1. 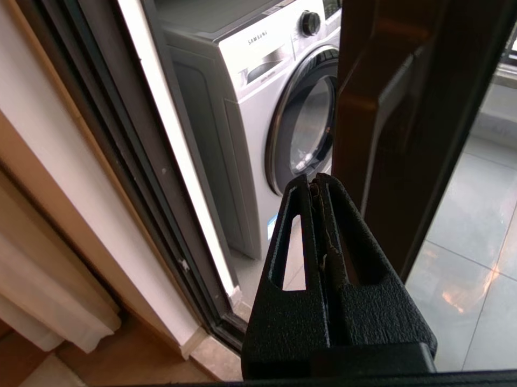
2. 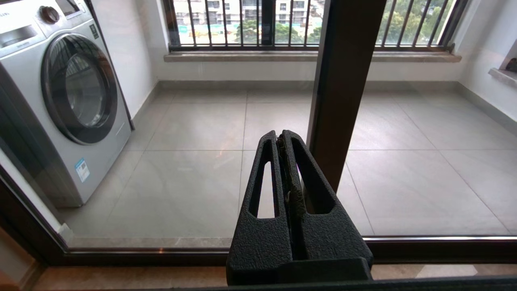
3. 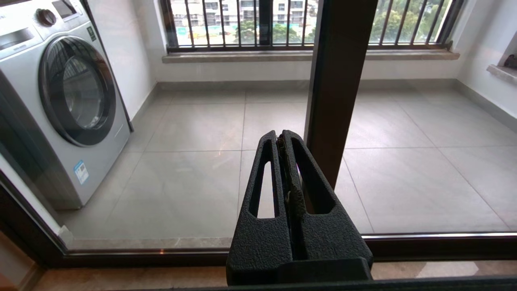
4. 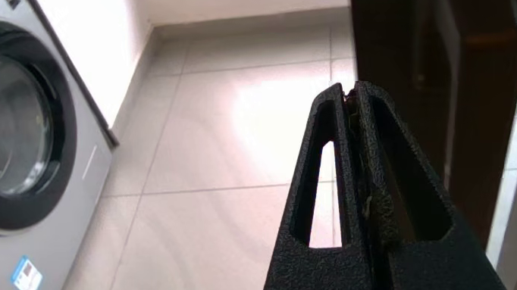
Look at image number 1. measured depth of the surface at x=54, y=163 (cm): 58
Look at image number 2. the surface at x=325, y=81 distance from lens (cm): 54
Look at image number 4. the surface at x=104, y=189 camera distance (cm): 149
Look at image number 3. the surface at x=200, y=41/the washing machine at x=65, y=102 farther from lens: surface at x=200, y=41
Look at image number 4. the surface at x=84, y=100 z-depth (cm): 157
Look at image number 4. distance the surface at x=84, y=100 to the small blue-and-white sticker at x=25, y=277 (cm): 55
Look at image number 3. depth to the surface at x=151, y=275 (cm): 100
